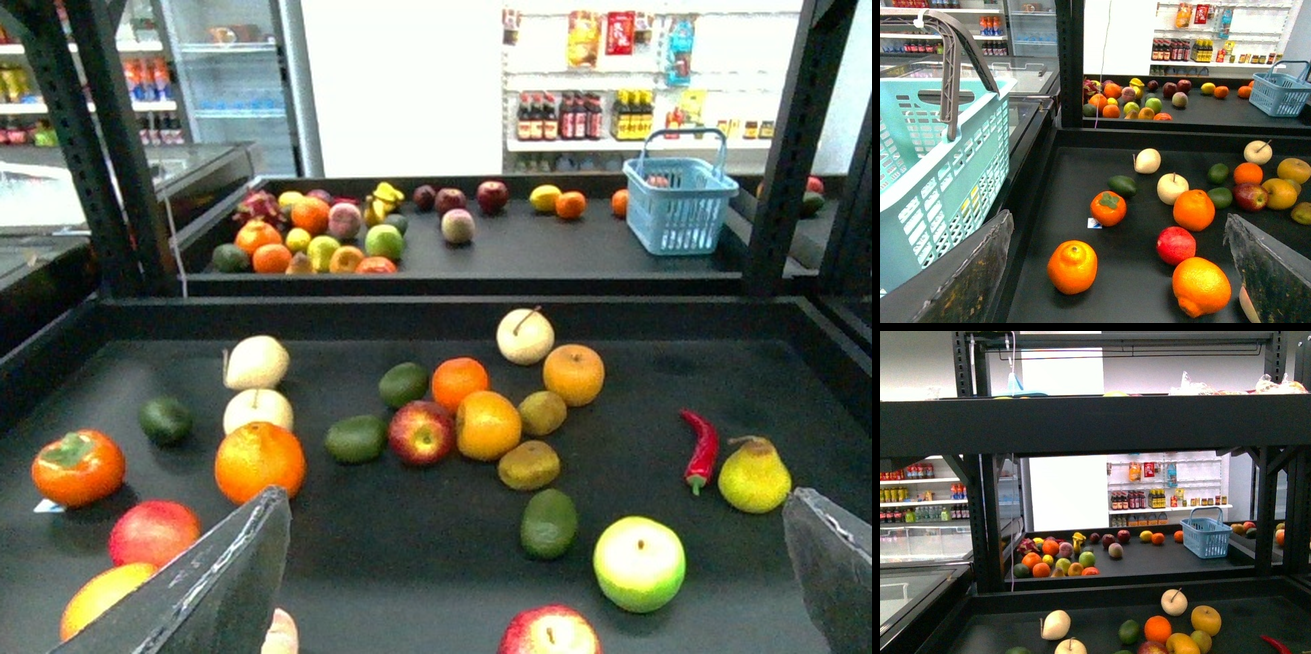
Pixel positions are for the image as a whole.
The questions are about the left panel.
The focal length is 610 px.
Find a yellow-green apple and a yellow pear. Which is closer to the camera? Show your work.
Yellow-green apple: pixel (639, 564), depth ≈ 54.4 cm
Yellow pear: pixel (753, 476), depth ≈ 65.3 cm
Compare the depths: 54.4 < 65.3
Answer: yellow-green apple
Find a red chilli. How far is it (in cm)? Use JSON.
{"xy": [700, 446], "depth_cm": 74.8}
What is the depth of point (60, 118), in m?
0.888
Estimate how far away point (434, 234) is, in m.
1.509
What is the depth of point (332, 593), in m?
0.585
